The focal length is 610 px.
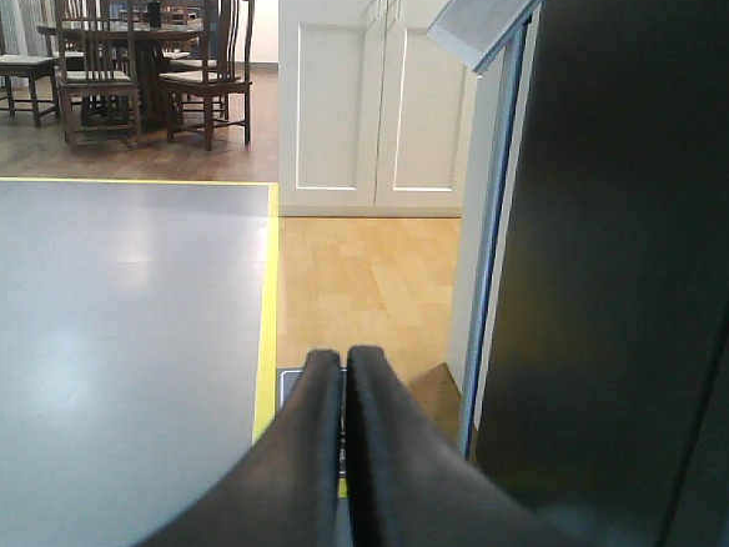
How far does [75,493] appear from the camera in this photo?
1261 millimetres

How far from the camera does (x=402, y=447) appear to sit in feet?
0.272

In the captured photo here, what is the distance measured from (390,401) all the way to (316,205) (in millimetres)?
3045

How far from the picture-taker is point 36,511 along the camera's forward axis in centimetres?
121.5

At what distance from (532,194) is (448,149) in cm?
194.8

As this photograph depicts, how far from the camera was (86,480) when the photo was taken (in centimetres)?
130.0

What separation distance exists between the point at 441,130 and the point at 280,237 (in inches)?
38.36

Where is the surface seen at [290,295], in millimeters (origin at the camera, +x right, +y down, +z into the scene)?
(-273, 81, 2266)

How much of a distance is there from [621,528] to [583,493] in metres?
0.117

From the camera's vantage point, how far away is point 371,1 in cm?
254.6

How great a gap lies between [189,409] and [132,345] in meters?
0.356

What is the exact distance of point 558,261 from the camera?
1083 mm

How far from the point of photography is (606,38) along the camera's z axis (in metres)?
0.904

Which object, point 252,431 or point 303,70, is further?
point 303,70

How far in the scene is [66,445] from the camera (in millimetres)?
1387

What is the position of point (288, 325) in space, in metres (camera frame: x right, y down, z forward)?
(-0.253, 0.174, 2.067)

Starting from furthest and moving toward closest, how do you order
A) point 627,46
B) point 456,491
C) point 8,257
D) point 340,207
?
point 340,207 > point 8,257 > point 627,46 > point 456,491

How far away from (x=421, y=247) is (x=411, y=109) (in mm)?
653

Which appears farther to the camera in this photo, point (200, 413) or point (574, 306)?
point (200, 413)

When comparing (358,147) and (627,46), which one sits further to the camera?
(358,147)

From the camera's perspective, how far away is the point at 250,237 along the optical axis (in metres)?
2.523

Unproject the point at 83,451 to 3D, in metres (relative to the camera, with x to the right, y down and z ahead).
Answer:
(-0.622, 0.393, 1.374)

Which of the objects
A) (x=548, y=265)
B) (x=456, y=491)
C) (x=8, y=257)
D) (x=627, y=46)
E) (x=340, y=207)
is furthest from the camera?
(x=340, y=207)
